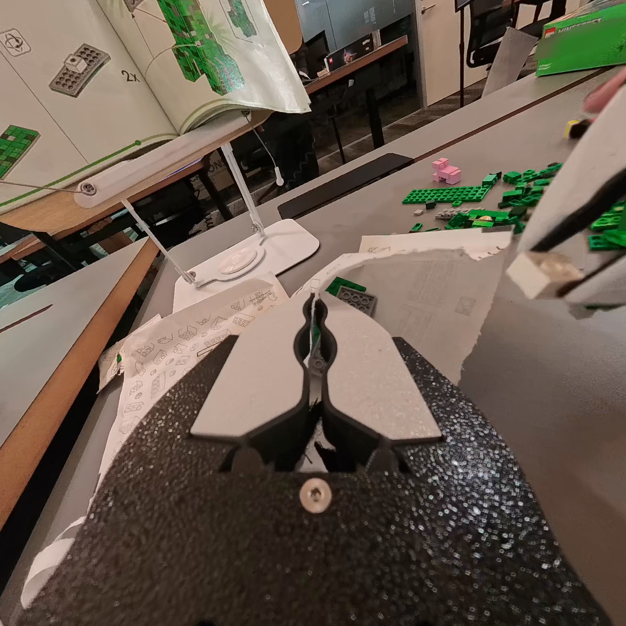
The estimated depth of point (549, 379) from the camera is 15.1 centimetres.
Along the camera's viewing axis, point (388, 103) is 383.1 centimetres out.
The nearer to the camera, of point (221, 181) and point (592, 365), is point (592, 365).
